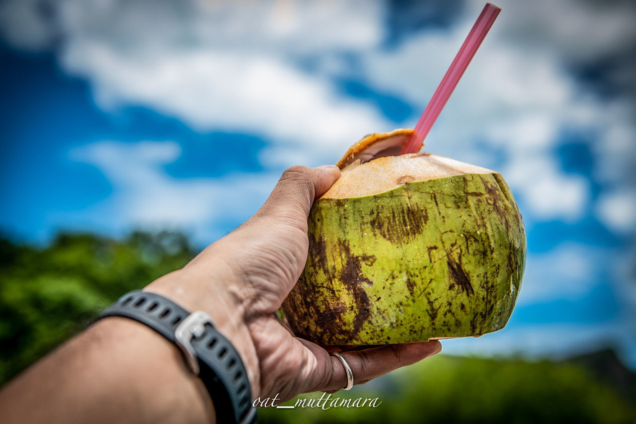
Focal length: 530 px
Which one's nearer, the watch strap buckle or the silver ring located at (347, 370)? watch strap buckle
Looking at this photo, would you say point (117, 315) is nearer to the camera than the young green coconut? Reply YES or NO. YES
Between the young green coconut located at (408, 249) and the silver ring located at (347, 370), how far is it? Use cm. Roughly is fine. 9
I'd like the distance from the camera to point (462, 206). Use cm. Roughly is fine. 28
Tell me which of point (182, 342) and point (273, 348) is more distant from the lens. point (273, 348)
